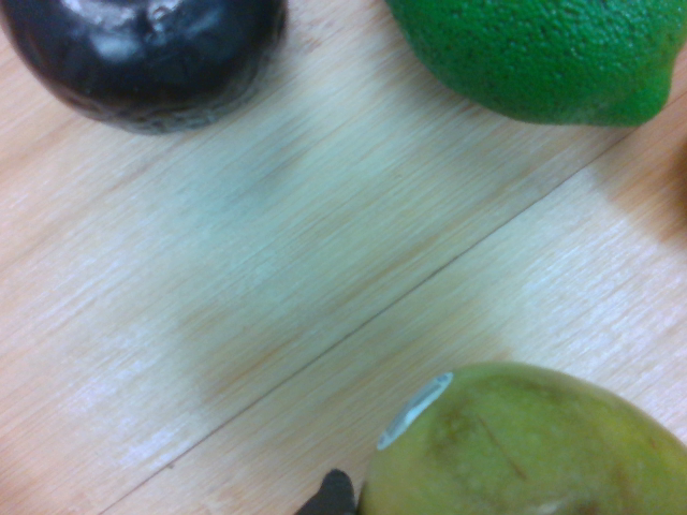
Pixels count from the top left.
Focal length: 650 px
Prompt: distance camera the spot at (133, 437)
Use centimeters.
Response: It's about 18 cm away.

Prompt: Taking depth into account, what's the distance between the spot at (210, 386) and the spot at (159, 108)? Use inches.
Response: Approximately 3 in.

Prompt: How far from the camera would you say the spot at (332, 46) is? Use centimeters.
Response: Roughly 19 cm from the viewpoint.

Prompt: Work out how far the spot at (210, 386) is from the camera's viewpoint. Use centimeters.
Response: That's 19 cm.

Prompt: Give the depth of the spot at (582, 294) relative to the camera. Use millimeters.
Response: About 197 mm from the camera.

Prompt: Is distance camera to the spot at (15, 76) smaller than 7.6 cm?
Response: Nope.

